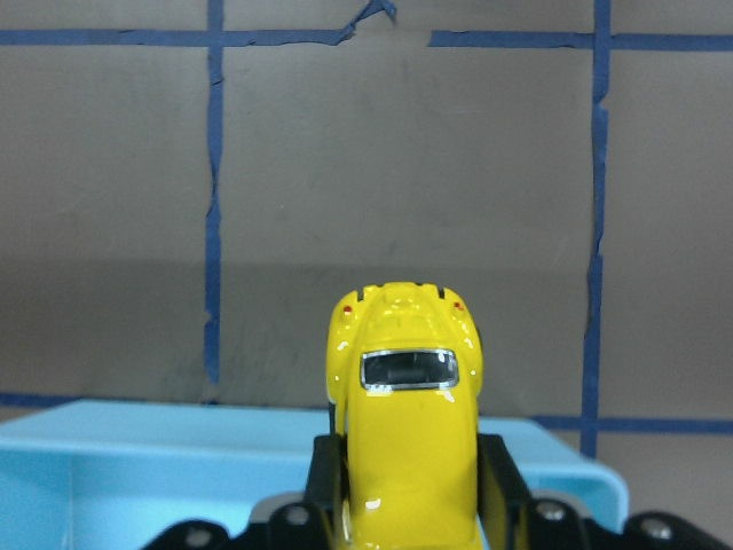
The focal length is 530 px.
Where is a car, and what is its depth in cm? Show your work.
Position in the image: (403, 352)
Edge pixels: (332, 415), (477, 415)
Span in pixels = 477 - 332 = 145 px
Real span: about 4.2 cm
Depth = focal length * real span / span in pixels = 530 * 4.2 / 145 = 15.4 cm
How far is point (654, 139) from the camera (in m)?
0.32
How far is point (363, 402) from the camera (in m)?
0.14
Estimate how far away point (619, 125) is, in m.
0.32
